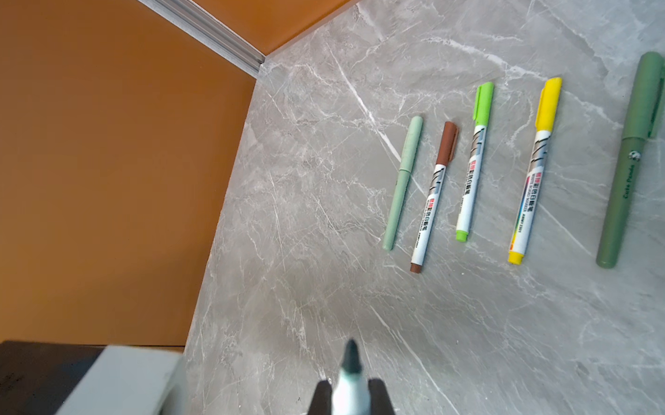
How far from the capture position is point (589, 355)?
188mm

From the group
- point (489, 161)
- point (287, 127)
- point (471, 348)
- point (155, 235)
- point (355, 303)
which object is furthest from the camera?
point (155, 235)

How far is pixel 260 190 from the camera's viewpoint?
576 millimetres

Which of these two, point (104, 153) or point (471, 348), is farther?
point (104, 153)

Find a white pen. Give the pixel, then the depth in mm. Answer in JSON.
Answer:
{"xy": [349, 413], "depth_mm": 74}

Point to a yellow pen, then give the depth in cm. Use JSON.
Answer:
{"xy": [534, 172], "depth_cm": 23.5}

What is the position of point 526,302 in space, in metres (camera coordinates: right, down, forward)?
(0.144, 0.066, 0.223)

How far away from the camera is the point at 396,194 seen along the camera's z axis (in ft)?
1.093

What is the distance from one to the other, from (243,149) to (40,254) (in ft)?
1.222

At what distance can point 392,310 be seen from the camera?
304mm

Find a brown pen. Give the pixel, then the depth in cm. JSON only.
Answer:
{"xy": [433, 198], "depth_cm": 29.7}

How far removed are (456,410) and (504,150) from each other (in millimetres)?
204

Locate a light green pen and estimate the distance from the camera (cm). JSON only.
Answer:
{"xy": [473, 163], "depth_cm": 27.5}

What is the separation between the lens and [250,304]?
0.495 m

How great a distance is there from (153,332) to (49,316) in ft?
0.526

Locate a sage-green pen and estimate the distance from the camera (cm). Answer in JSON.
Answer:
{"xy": [403, 182], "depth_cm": 33.2}

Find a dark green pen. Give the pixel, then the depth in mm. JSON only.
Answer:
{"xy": [630, 163], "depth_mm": 193}

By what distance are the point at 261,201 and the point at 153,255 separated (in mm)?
261

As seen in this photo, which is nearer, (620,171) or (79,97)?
(620,171)

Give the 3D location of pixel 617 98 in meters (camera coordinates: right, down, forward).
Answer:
(0.207, -0.074, 0.218)

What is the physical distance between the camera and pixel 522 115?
0.265 metres

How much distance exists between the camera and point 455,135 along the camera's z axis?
30.5cm

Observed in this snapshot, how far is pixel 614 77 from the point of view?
8.79 inches
